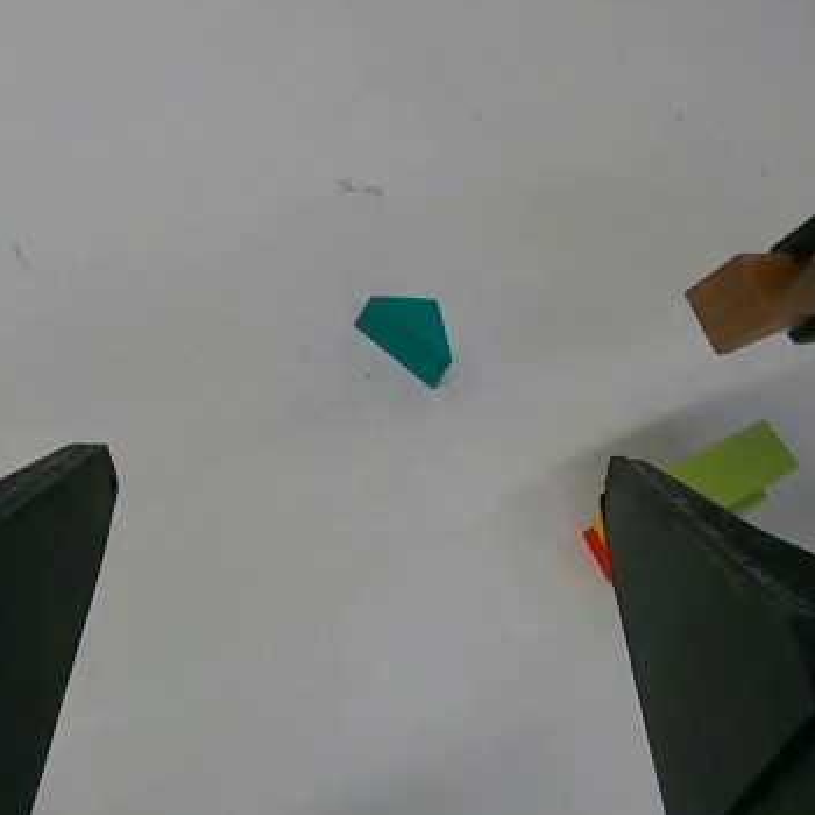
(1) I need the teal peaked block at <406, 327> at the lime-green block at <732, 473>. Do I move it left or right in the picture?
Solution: Right.
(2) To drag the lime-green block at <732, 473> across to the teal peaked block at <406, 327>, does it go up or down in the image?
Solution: Up.
